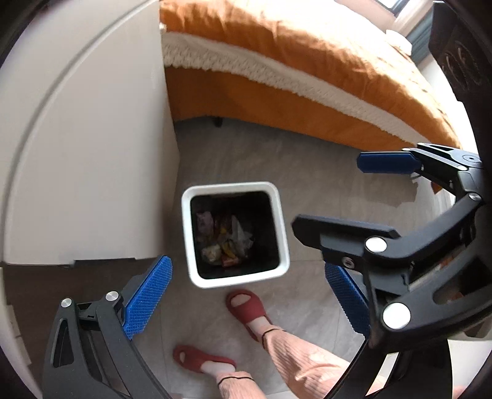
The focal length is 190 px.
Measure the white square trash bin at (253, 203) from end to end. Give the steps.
Real size ≈ 20.8 cm
Edges: (184, 239), (284, 226)
Size in the image = √((284 - 184)² + (239 - 226)²) = 101 px
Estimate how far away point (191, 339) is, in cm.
53.9
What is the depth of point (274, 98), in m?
0.480
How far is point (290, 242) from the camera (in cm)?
70.1
